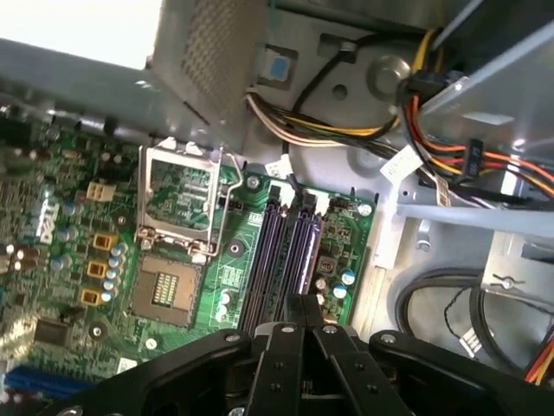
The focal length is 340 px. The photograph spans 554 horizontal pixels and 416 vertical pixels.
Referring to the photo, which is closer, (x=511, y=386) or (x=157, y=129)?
(x=511, y=386)

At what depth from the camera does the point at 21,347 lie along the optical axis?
0.735 ft

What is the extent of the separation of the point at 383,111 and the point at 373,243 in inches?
3.42

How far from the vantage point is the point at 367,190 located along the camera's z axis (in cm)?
22.5

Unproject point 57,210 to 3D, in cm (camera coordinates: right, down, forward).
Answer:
(-14.3, -0.1, 22.0)

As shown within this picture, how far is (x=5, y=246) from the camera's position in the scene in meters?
0.220

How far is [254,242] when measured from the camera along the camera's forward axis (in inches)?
8.61

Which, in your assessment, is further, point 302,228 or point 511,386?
point 302,228

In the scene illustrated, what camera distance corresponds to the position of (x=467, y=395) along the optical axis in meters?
0.085

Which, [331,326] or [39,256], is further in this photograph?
[39,256]

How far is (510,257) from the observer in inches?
6.78

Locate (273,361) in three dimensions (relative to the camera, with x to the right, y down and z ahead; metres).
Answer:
(-0.001, 0.040, 0.092)

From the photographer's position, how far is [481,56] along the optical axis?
4.87 inches

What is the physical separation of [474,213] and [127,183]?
7.61 inches

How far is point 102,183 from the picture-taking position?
0.212 meters

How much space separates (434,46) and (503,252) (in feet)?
0.369

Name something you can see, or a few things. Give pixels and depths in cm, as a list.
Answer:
- ram [305,246]: 21.1 cm
- CPU socket [178,199]: 21.8 cm

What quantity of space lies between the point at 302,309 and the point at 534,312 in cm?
18.5
